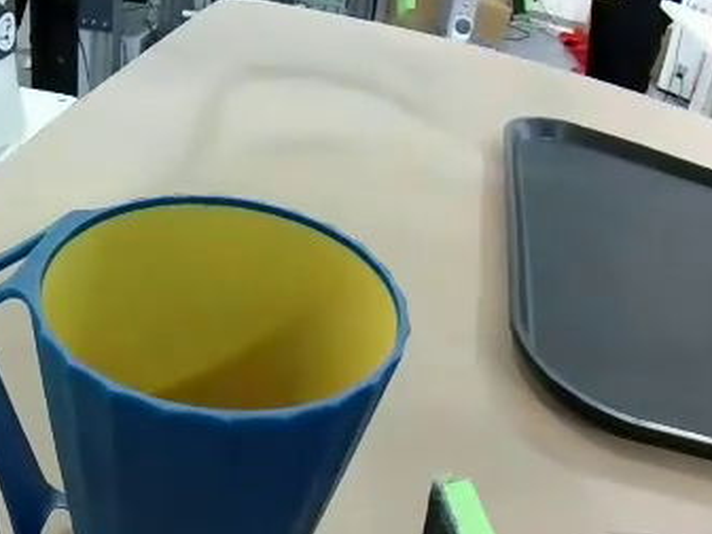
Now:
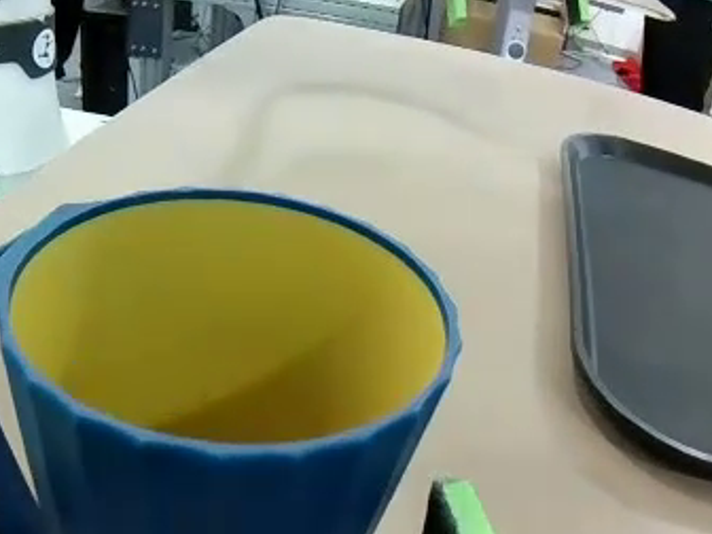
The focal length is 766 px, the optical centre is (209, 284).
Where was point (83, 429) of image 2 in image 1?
[117, 403]
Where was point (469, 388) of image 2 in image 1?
[417, 359]
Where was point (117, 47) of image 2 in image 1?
[67, 19]
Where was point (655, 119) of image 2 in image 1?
[598, 103]
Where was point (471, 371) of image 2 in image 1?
[419, 345]
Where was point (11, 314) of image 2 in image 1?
[44, 310]
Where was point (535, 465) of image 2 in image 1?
[477, 428]
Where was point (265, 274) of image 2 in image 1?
[243, 267]
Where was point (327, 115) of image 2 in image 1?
[281, 99]
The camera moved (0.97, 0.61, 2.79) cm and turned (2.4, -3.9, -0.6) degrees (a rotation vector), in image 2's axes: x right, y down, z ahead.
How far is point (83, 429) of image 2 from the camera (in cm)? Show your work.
In image 1: (117, 403)
Lens distortion: small
With the camera's turn undone = (117, 403) rotated by (-2.4, 3.9, 0.6) degrees = (168, 435)
Shift in x = 168 - 83 = 85 px
Pixels from centre = 168 - 209 = -41 px
Depth = (focal length × move right - pixels from centre × move ahead) / shift = (766 × 0.97 - (-41) × 2.79) / 85 = (743.02 - (-114.39)) / 85 = 857.41 / 85 = 10.1 cm
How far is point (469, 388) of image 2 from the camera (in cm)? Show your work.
In image 1: (417, 359)
Lens distortion: too large to triangulate
Estimated depth ≈ 29.3 cm
